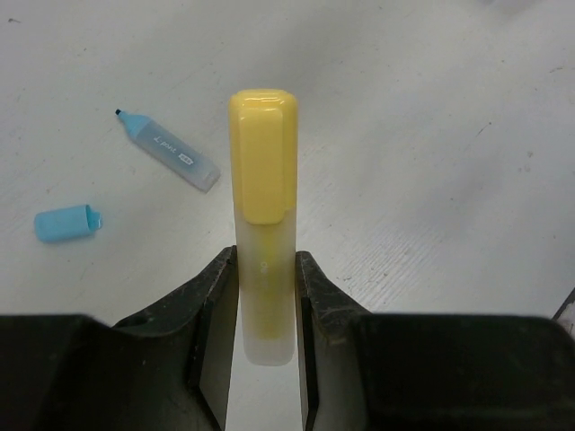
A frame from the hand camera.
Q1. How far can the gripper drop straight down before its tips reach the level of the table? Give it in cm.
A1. 14.5

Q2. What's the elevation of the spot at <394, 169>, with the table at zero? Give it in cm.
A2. 0.0

